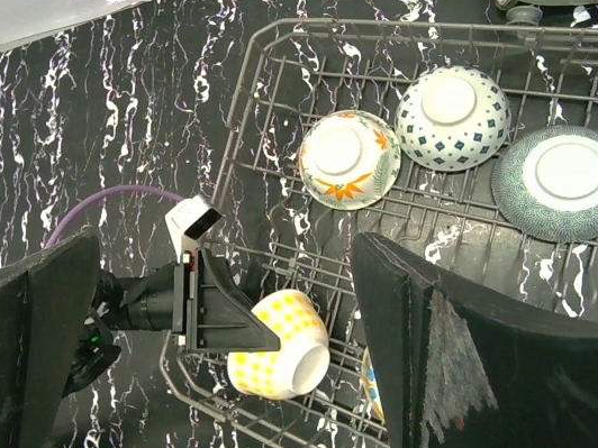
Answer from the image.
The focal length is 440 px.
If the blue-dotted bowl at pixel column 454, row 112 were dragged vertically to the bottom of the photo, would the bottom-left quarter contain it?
No
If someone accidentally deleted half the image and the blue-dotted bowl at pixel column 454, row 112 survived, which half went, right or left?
Left
